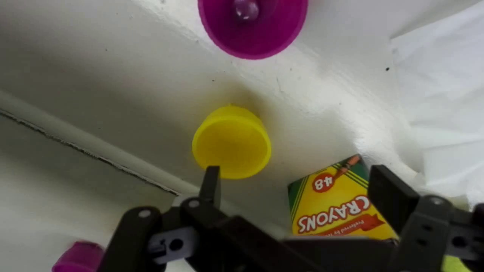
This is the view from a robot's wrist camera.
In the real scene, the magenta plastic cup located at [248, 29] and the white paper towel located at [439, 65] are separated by 0.13m, point to point.
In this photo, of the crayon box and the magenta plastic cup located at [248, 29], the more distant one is the crayon box.
